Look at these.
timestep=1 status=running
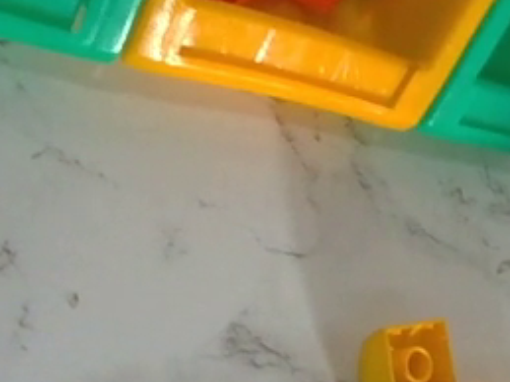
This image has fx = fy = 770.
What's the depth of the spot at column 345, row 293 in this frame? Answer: about 12.2in
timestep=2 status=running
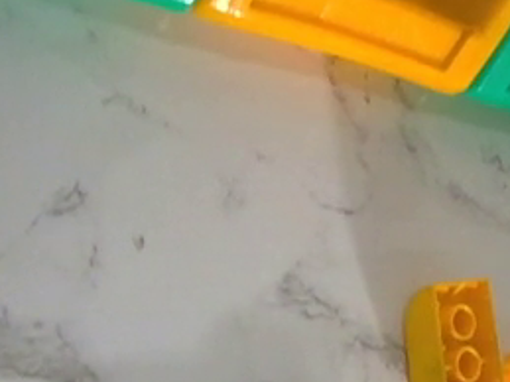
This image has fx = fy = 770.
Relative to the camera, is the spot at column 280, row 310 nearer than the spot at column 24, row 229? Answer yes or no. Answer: no
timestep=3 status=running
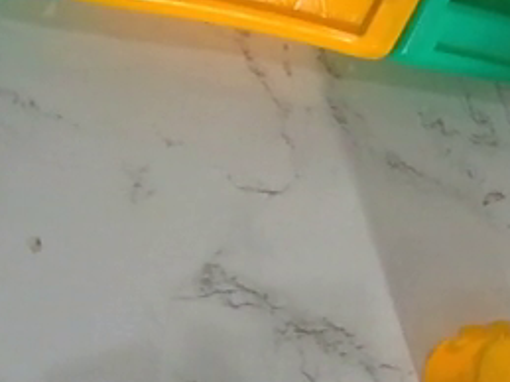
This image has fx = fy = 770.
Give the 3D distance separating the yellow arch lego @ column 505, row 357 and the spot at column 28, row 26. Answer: about 8.2in
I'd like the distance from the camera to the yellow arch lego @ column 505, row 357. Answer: about 11.4in
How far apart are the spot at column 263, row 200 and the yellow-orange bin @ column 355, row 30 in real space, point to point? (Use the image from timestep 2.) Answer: about 2.8in
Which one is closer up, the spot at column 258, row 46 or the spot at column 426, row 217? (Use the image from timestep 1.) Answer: the spot at column 258, row 46
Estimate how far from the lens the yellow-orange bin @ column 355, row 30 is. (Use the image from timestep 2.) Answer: about 10.8in
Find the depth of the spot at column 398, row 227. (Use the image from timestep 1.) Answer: about 12.9in
